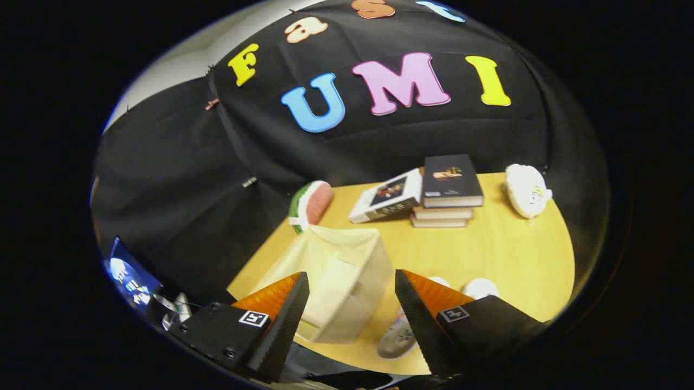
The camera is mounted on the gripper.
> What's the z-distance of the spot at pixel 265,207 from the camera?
1.172 m.
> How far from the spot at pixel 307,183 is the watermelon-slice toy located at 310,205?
0.386 m.
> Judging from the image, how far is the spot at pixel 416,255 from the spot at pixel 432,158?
0.426 m.
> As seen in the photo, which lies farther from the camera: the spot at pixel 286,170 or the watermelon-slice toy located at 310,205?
The spot at pixel 286,170.
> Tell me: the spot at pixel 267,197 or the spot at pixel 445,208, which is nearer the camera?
The spot at pixel 445,208.
